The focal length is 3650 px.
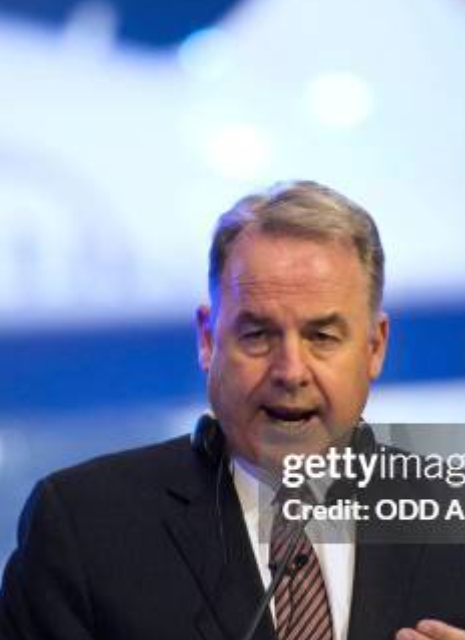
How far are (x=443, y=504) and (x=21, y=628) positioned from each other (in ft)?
2.43

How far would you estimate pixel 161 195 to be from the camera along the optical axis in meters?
7.01

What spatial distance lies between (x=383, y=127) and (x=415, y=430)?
5.13 feet

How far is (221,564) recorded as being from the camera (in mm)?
5514

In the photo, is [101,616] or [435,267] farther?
[435,267]

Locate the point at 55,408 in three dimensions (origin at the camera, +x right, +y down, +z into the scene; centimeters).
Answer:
(-34, 17, 697)

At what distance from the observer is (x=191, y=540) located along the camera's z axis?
559cm

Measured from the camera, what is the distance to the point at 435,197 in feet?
23.2

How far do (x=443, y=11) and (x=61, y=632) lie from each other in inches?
89.0

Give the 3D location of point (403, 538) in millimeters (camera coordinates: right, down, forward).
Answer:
(262, 335, 5589)

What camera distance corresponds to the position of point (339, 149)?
706cm

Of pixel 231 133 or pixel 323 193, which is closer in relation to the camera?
pixel 323 193

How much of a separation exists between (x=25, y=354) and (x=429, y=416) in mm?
780

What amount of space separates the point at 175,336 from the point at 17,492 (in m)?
0.43

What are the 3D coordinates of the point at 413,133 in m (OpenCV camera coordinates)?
(0.35, -0.36, 7.10)

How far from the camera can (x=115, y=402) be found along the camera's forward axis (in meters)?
6.99

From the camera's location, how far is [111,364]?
6973 mm

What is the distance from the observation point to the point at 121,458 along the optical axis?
590 centimetres

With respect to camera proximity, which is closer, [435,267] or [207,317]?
[207,317]

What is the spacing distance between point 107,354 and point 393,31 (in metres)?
0.87

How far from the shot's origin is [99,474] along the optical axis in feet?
19.0
